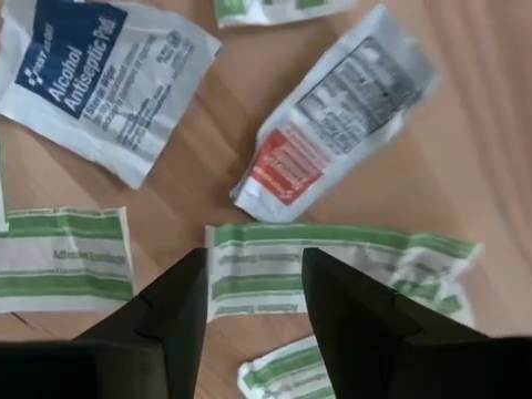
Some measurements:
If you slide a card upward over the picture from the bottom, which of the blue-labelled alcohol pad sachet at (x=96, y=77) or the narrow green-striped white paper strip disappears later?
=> the blue-labelled alcohol pad sachet
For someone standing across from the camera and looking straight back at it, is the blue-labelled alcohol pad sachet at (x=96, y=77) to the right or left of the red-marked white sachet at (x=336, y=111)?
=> right
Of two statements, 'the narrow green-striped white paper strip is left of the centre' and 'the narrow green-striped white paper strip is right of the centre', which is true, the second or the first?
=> the second
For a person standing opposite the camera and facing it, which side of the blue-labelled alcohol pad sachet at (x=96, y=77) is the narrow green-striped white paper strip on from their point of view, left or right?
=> left
